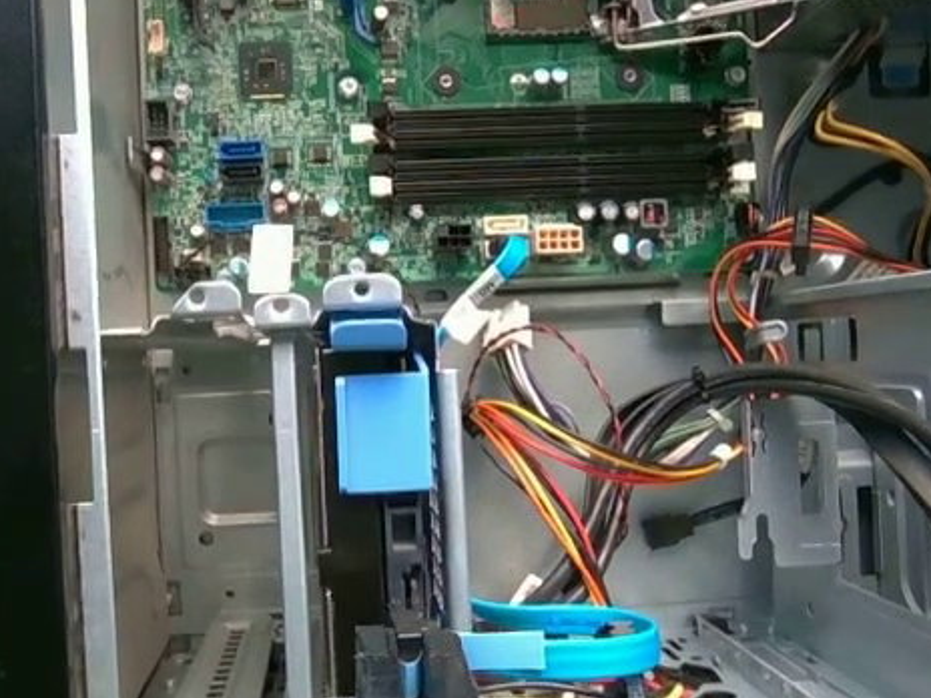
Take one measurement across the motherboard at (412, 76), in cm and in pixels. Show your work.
Real span ≈ 24.2 cm
Edges: (145, 76), (747, 76)
Apparent span = 747 - 145 = 602 px
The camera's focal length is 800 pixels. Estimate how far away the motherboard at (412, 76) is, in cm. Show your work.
Distance = focal length × real span / apparent span = 800 × 24.2 / 602 = 32.2 cm
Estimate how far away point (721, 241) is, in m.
0.320
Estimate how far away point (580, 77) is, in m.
0.318
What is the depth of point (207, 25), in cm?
31.3
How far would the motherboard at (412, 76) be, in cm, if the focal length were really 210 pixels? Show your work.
Distance = focal length × real span / apparent span = 210 × 24.2 / 602 = 8.4 cm
